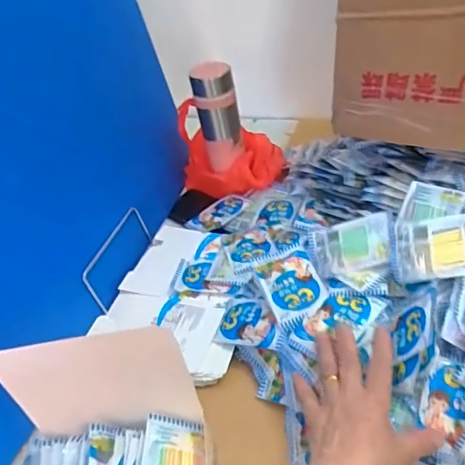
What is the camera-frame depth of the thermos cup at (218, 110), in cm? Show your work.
Edge pixels: (206, 62), (228, 168)
Actual size parallel to the image plane ≈ 16.9 cm
Apparent size = √((228 - 206)² + (168 - 62)²) = 108 px
Focal length ≈ 470 px
Depth = focal length × actual size / apparent size = 470 × 16.9 / 108 = 73.5 cm
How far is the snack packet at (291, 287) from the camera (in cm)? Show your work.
Edge pixels: (277, 259), (308, 316)
Actual size parallel to the image plane ≈ 7.5 cm
Apparent size = √((308 - 277)² + (316 - 259)²) = 65 px
Depth = focal length × actual size / apparent size = 470 × 7.5 / 65 = 54.2 cm
